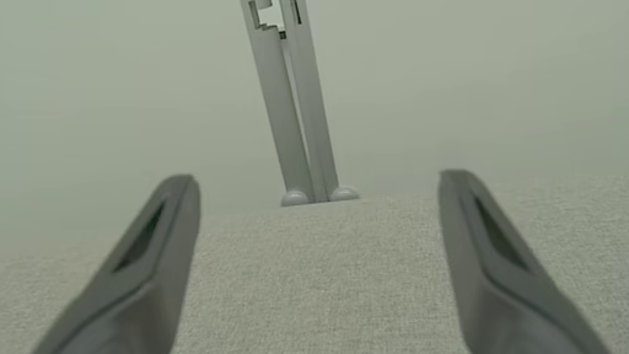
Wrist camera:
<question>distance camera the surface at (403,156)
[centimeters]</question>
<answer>80.1 cm</answer>
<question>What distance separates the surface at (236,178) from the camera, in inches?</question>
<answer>33.7 in</answer>
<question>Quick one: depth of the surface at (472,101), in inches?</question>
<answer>29.8 in</answer>
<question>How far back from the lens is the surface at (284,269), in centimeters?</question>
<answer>42.2 cm</answer>
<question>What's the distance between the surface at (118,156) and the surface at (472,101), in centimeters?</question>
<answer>49.5 cm</answer>
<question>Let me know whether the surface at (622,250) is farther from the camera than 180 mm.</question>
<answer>Yes</answer>
